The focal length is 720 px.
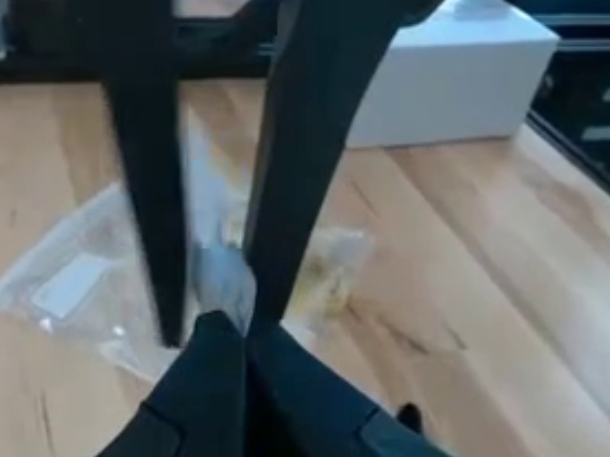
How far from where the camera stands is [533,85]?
54.7 cm

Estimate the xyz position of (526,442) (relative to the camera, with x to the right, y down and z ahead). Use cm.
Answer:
(9.7, 9.6, 34.3)

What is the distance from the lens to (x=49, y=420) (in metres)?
0.29

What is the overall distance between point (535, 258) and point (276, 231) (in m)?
0.36

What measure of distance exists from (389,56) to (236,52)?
0.14 m

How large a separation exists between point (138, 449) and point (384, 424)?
0.03m

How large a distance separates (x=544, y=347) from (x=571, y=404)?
36 mm

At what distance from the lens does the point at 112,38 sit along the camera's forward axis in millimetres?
107

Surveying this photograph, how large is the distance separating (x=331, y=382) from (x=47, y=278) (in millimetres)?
302

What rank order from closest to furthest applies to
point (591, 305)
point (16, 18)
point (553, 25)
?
1. point (591, 305)
2. point (16, 18)
3. point (553, 25)

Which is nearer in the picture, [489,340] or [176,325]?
[176,325]

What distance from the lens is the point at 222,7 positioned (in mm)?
618

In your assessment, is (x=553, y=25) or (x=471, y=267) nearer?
(x=471, y=267)

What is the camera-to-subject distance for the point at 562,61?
2.259 ft

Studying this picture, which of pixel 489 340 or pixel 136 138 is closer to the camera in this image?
pixel 136 138

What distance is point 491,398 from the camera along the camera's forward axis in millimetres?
359

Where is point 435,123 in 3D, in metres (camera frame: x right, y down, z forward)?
(0.089, -0.074, 0.529)

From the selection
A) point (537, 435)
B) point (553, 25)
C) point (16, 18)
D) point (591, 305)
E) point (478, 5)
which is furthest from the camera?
point (553, 25)

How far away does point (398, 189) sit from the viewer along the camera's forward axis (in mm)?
488

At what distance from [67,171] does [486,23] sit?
30.8 centimetres

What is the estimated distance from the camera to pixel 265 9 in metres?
0.56

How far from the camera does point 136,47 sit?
10.8 cm

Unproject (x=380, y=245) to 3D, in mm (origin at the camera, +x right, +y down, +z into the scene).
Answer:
(42, 10, 436)
